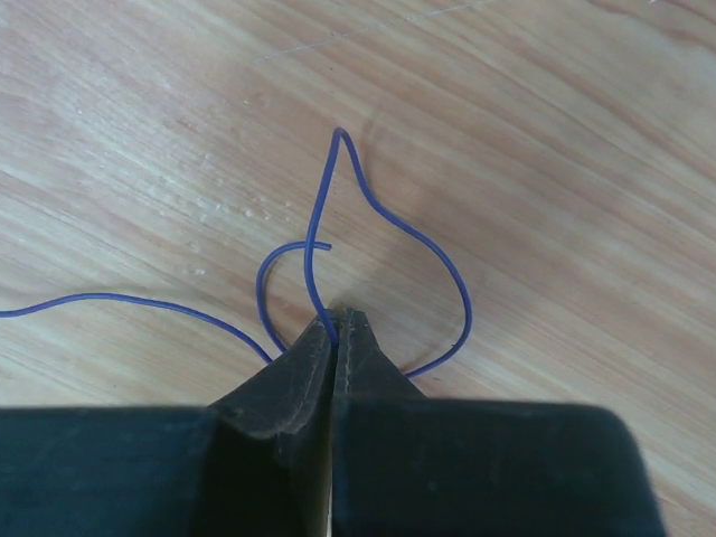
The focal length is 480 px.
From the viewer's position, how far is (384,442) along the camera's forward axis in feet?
0.107

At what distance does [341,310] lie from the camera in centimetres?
15.0

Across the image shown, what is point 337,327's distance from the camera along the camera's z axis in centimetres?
12.7

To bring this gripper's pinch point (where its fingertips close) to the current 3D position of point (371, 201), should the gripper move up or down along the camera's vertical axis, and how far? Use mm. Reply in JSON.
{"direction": "up", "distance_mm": 36}

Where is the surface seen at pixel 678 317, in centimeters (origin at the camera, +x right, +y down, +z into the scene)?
(10.1, 1.5, 15.1)

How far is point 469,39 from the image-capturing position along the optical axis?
0.121 meters

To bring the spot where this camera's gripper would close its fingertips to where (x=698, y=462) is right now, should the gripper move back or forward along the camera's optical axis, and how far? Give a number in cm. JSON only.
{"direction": "forward", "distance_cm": 2.5}

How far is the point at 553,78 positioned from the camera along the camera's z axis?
125 mm

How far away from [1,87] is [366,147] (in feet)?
0.324

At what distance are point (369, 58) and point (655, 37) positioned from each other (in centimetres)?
7.2

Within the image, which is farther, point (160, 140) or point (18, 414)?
point (160, 140)

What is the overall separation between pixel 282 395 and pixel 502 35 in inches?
4.03

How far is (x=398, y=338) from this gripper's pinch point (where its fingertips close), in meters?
0.021

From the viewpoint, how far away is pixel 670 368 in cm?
15.9

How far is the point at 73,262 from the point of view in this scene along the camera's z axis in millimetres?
145

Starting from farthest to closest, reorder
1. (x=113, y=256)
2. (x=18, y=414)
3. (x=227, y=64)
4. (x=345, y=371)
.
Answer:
(x=113, y=256) → (x=227, y=64) → (x=345, y=371) → (x=18, y=414)

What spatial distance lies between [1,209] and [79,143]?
0.109ft

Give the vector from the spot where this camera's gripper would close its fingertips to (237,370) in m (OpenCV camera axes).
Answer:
(-0.033, 0.017, 0.010)

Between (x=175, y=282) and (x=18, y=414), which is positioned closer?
(x=18, y=414)

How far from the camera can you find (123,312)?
152 millimetres

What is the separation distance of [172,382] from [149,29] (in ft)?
0.354

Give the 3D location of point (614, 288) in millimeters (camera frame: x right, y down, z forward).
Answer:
(79, 6, 147)

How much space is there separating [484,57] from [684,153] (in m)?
0.062

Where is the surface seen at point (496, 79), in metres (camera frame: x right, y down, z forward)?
(0.036, -0.049, 0.125)

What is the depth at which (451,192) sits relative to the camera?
0.447 ft

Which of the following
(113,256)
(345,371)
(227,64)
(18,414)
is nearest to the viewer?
(18,414)

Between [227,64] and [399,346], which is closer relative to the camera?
[227,64]
